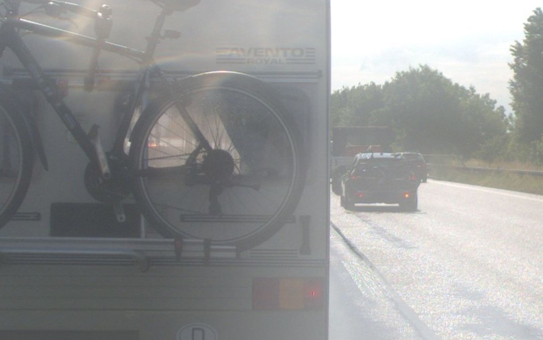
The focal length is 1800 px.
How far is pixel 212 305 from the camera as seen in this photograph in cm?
735

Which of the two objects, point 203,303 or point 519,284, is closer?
point 203,303

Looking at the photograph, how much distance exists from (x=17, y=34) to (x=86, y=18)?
329 millimetres

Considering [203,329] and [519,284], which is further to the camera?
[519,284]

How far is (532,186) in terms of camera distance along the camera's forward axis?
229 ft

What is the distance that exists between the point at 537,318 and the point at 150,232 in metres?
9.55

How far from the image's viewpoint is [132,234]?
7162mm

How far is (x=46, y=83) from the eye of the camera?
7102 mm

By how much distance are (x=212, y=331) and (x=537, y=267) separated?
16087mm

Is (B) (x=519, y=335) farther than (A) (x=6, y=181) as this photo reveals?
Yes

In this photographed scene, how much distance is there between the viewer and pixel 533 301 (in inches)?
710

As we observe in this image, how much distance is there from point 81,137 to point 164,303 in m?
0.75

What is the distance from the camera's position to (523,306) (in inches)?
683

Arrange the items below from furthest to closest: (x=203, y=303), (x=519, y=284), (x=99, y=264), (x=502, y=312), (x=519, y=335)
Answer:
(x=519, y=284) → (x=502, y=312) → (x=519, y=335) → (x=203, y=303) → (x=99, y=264)

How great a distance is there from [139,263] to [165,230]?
0.33 meters

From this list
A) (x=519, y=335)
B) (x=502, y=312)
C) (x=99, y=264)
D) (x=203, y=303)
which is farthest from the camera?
(x=502, y=312)

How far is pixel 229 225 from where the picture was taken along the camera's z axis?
7.22 meters

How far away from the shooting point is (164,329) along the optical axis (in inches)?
291

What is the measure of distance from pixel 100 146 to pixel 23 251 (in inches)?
19.5

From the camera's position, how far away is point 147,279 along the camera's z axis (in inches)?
288

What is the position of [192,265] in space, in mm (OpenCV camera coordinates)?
(-308, 372, 7056)

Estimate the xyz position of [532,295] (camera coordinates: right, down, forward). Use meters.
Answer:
(2.70, 1.30, 18.67)

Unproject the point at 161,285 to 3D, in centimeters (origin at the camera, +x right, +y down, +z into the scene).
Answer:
(-45, 47, 732)
